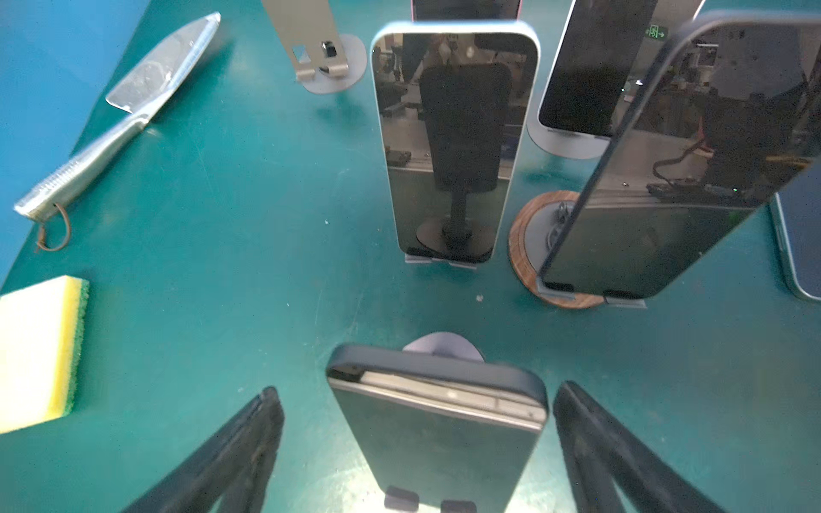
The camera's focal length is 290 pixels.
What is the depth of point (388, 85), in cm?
13.1
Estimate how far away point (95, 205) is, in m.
0.32
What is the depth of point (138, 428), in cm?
24.2
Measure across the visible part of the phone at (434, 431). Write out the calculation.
Real size ≈ 6.7 cm
Edges: (346, 419), (534, 446)
Size in pixels = sqrt((534 - 346)^2 + (446 - 419)^2) = 190 px
